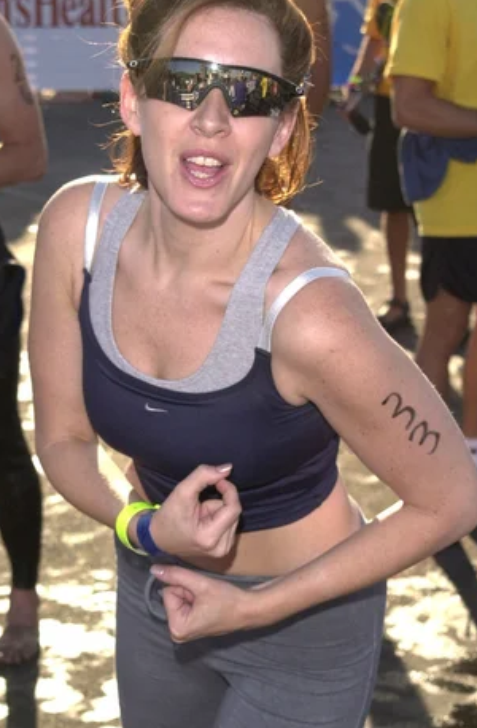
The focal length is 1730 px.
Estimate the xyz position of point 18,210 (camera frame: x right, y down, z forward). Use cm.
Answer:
(-141, -98, 1104)

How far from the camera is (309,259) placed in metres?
2.71

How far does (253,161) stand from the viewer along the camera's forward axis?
2.71m

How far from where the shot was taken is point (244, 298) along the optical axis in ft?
8.91

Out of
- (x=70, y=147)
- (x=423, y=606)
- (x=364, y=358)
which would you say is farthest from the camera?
(x=70, y=147)

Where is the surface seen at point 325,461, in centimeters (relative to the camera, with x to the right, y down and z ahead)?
(15, 16, 291)

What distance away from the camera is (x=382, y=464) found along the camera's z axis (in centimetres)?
270

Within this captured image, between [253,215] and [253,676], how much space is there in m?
0.77

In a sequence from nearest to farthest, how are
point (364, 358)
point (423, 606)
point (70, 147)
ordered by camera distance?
1. point (364, 358)
2. point (423, 606)
3. point (70, 147)

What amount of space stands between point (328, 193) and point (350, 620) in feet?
29.6

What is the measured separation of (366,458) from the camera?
107 inches

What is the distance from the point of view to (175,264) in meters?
2.87

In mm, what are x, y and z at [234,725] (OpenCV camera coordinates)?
(-7, 600, 2856)

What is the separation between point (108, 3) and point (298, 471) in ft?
42.6

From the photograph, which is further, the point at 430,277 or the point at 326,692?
the point at 430,277

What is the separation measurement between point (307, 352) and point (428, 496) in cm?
30

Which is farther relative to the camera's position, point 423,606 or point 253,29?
point 423,606

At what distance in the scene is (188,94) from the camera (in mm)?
2668

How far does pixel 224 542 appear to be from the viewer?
259 cm

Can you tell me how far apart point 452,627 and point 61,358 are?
249cm

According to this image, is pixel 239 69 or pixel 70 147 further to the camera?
pixel 70 147

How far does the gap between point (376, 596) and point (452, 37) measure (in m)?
3.26

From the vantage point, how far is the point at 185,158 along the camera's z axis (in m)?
2.68
